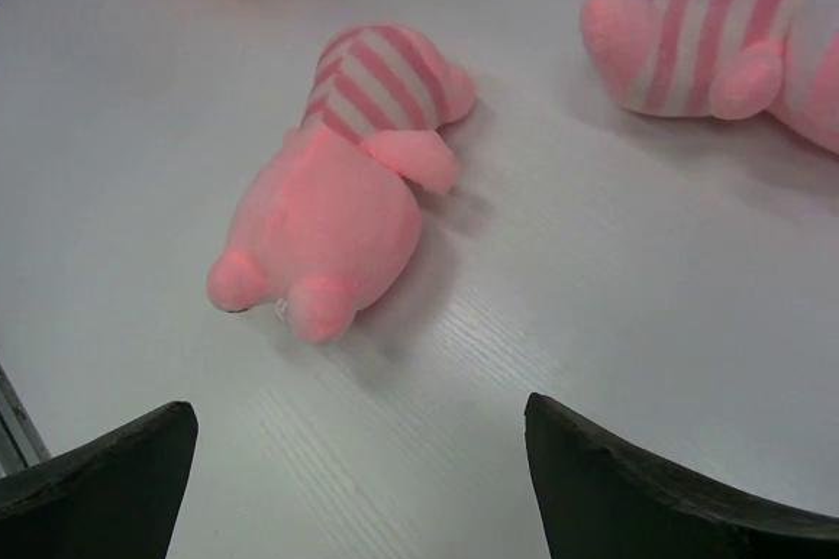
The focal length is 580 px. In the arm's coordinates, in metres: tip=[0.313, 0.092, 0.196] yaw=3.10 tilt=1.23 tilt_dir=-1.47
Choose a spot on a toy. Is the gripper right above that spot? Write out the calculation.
Toy: at (325, 225)
Going straight down, the gripper lands at: (489, 474)
Error right in the picture: about -0.062 m
Error up in the picture: about 0.123 m
Picture right, in the arm's axes = (cos(yaw), sin(yaw)) = (cos(3.10), sin(3.10)) = (-0.999, 0.042)
Picture up, in the arm's axes = (-sin(yaw), cos(yaw)) = (-0.042, -0.999)
Move = error right * picture right + error up * picture up = -0.062 * (-0.999, 0.042) + 0.123 * (-0.042, -0.999) = (0.057, -0.125) m
Target = tip + move = (0.313, 0.092) + (0.057, -0.125) = (0.370, -0.033) m
Distance to move = sqrt(0.057^2 + (-0.125)^2) = 0.137 m
Lined up (within 0.02 m)? 0.137 >= 0.02, so no
